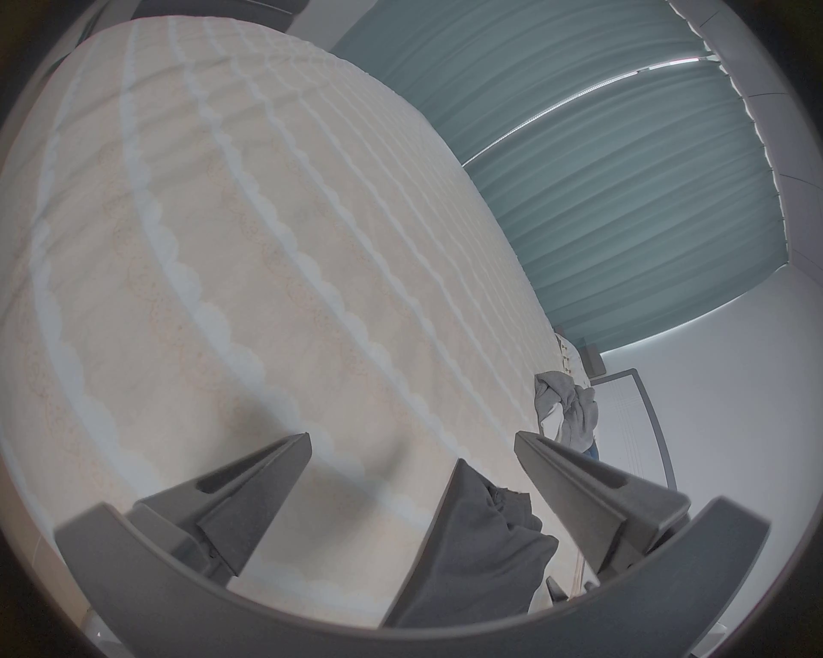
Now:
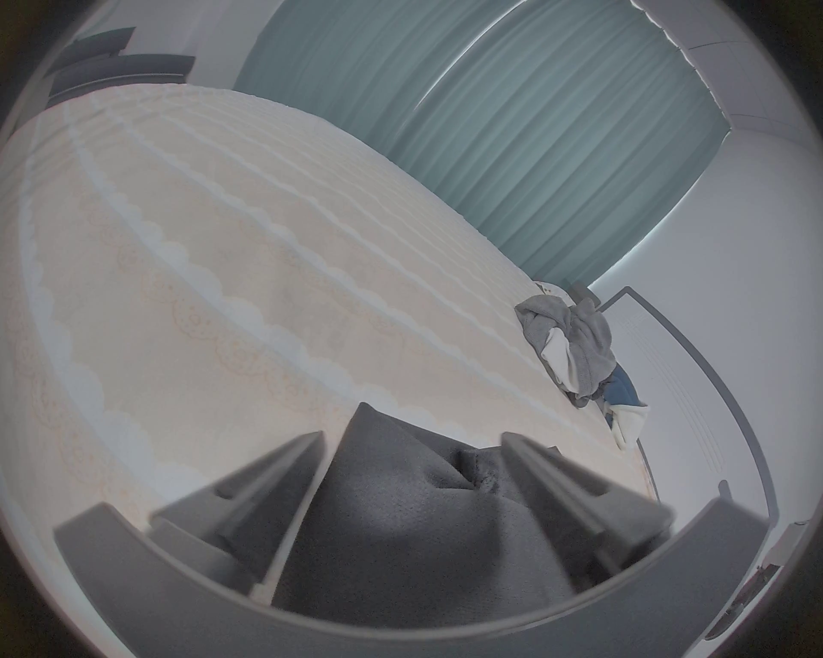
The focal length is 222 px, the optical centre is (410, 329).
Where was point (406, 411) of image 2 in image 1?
[475, 462]
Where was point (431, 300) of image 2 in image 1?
[493, 381]
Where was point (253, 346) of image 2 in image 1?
[427, 429]
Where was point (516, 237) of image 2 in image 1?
[553, 286]
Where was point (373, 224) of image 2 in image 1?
[470, 302]
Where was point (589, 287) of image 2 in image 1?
[601, 354]
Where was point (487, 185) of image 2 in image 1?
[547, 230]
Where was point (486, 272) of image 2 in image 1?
[524, 337]
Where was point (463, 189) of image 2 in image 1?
[524, 226]
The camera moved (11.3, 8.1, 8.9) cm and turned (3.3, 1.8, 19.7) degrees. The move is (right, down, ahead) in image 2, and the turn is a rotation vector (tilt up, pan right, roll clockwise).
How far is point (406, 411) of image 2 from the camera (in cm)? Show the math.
Match in image 1: (475, 462)
Lens distortion: too large to triangulate
Estimated depth ~ 12.3 cm
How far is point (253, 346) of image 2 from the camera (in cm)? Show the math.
Match in image 1: (427, 429)
Lens distortion: too large to triangulate
Estimated depth ~ 9.1 cm
